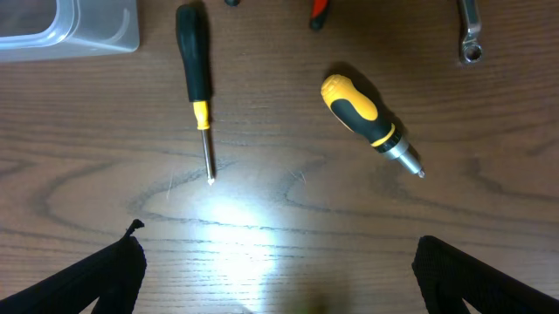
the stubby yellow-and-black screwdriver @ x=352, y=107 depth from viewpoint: 215mm
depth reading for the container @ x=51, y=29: 149mm
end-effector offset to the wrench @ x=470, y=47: right 154mm / up 57mm / forward 171mm
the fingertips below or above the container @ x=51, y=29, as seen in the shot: below
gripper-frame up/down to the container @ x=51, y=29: up 71mm
